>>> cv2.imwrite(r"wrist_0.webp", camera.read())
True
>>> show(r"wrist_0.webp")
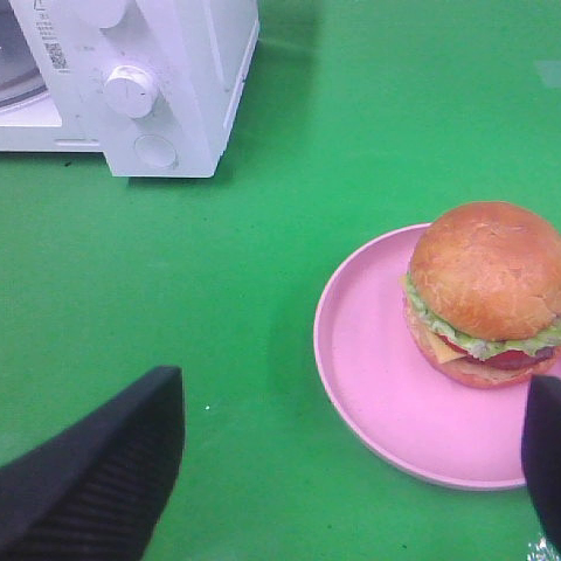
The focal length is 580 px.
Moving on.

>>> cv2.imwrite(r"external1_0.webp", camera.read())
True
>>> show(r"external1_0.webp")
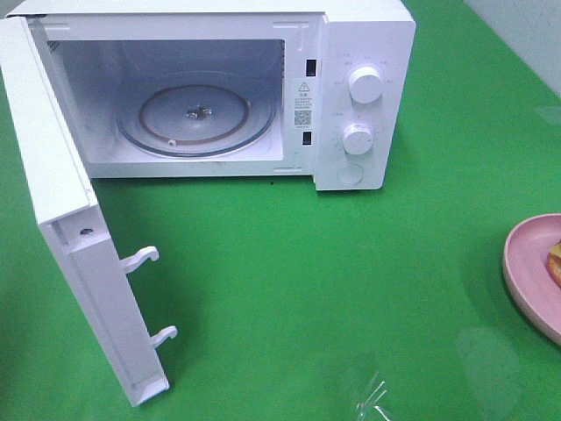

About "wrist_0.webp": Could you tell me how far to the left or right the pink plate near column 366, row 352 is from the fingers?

right by 0.4 in

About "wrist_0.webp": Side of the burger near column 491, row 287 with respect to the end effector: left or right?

right

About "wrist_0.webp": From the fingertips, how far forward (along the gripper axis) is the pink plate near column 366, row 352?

~9.8 in

